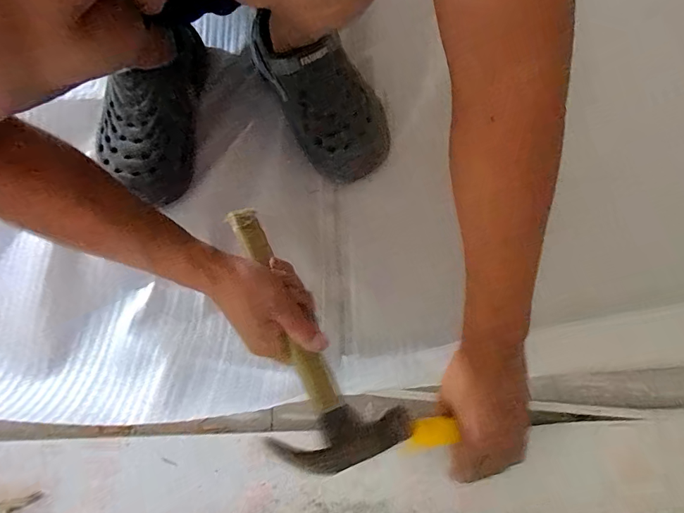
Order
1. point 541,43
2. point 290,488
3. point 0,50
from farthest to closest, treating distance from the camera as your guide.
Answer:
point 290,488, point 541,43, point 0,50

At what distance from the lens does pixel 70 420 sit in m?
0.431

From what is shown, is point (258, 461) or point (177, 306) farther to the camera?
point (177, 306)

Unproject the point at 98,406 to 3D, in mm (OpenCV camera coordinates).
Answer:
(-261, 161, 440)

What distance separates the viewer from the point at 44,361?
0.504m

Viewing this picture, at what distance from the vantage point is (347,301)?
0.523 m

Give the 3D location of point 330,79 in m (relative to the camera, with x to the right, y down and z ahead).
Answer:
(-0.015, -0.229, 0.520)

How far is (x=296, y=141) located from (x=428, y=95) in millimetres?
201

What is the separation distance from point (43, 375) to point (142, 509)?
19.9 cm

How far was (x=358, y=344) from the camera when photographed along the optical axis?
1.638 feet

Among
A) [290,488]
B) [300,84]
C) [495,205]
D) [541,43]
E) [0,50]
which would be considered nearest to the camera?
[0,50]

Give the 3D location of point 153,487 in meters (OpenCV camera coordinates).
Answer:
(-0.212, 0.262, 0.461)

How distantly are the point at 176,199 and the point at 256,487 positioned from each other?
37.5 cm

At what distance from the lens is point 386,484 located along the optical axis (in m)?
0.436

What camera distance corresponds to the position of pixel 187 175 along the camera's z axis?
57.3cm

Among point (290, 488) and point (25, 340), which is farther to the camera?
point (25, 340)

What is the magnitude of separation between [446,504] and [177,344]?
0.358m

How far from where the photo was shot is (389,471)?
442 millimetres

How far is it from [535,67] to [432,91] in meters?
0.316

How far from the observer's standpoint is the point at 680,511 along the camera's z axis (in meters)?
0.386

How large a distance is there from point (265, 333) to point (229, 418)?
18.3 cm

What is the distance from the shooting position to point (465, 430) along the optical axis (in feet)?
1.190
